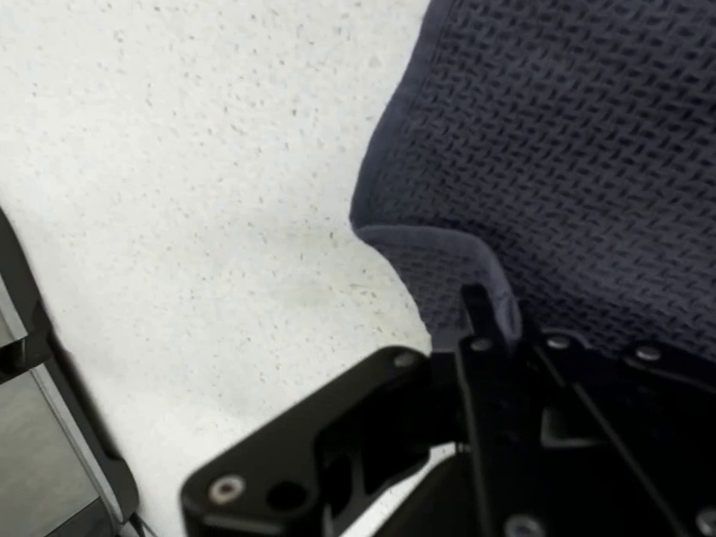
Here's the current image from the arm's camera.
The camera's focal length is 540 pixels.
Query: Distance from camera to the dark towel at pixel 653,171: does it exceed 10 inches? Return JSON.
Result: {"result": false}
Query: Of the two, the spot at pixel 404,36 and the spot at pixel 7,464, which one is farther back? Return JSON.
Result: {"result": "spot at pixel 7,464"}
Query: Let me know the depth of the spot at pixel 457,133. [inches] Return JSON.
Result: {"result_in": 6.6}
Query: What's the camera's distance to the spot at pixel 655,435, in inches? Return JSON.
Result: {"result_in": 3.4}
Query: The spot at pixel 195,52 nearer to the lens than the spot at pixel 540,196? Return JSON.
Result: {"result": false}
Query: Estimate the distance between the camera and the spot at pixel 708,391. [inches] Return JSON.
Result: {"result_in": 4.1}
